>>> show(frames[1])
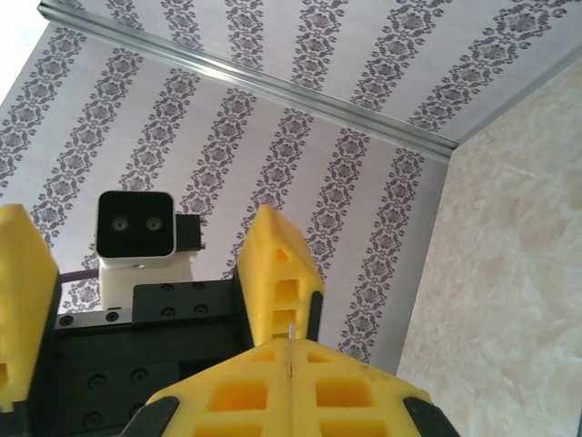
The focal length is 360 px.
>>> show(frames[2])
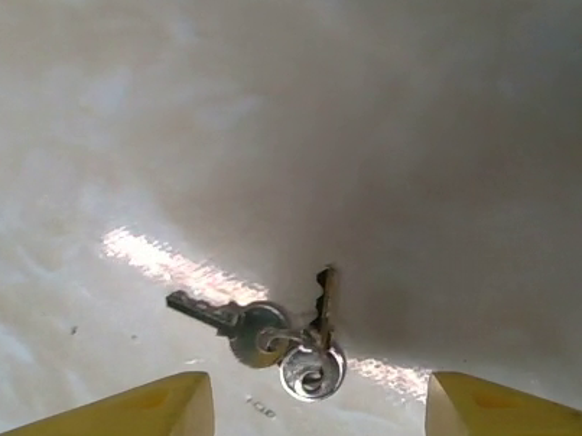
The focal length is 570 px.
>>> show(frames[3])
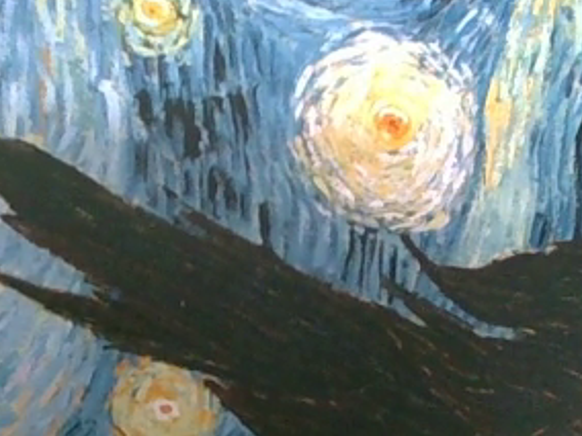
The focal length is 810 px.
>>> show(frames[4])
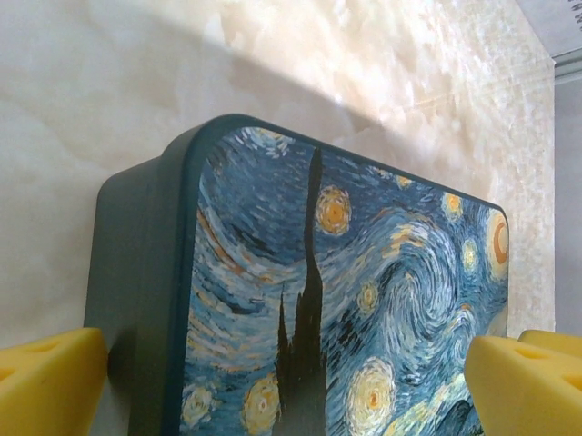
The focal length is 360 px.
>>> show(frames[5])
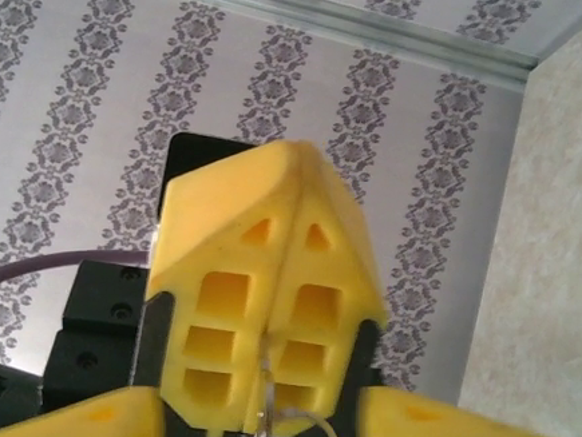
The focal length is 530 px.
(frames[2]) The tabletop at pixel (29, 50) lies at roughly thirteen centimetres from the camera.
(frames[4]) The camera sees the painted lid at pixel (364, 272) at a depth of ten centimetres.
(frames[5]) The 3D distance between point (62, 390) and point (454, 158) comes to seventy-one centimetres.
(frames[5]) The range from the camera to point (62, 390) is fourteen centimetres.
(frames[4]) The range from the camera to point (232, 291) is seven centimetres.
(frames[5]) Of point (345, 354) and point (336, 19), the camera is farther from point (336, 19).
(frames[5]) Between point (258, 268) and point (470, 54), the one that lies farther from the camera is point (470, 54).
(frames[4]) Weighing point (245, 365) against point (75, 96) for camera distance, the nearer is point (245, 365).
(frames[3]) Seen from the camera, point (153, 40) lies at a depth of eight centimetres.
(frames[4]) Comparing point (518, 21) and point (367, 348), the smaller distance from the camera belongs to point (367, 348).
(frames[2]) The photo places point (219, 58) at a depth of twelve centimetres.
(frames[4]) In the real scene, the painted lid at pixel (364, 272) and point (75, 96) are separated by eleven centimetres, point to point.
